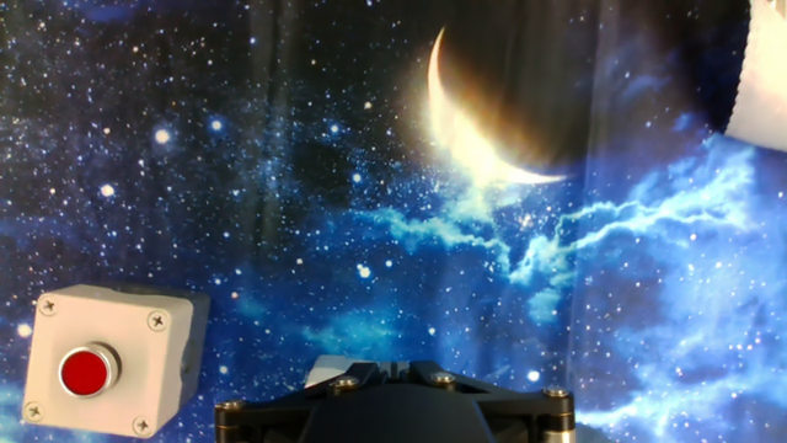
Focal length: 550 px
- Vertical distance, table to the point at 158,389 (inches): 3
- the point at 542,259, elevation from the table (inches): 0
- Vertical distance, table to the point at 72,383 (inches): 4
